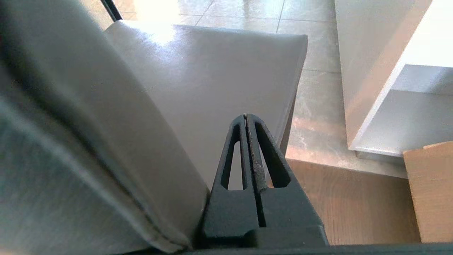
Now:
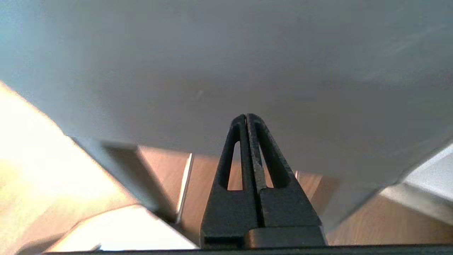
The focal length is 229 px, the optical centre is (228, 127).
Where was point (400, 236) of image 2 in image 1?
[363, 196]
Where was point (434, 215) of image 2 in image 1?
[383, 173]
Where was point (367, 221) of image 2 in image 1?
[336, 191]
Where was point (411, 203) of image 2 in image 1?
[365, 168]
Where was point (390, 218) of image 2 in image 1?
[352, 184]
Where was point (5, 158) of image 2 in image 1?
out of view
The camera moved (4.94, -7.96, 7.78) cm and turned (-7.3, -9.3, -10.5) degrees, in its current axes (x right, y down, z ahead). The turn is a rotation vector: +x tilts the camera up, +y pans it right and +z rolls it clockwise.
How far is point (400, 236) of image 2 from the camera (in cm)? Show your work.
Match in image 1: (363, 196)
Lens distortion: small
Corrected for the turn = (363, 196) rotated by (7.3, 9.3, 10.5) degrees = (398, 199)
Disparity in y = 199 - 236 = -37 px
Pixels from centre = 199 - 127 = 72 px
Depth = (focal length * move down - pixels from centre * move ahead) / disparity = (229 * (-7.96) - 72 * 7.78) / (-37) = (-1822.84 - 560.16) / (-37) = -2383 / (-37) = 64.4 cm
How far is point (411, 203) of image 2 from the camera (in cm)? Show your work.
Match in image 1: (365, 168)
Lens distortion: small
Corrected for the turn = (365, 168) rotated by (7.3, 9.3, 10.5) degrees = (409, 172)
Disparity in y = 172 - 203 = -31 px
Pixels from centre = 172 - 127 = 45 px
Depth = (focal length * move down - pixels from centre * move ahead) / disparity = (229 * (-7.96) - 45 * 7.78) / (-31) = (-1822.84 - 350.1) / (-31) = -2172.94 / (-31) = 70.1 cm
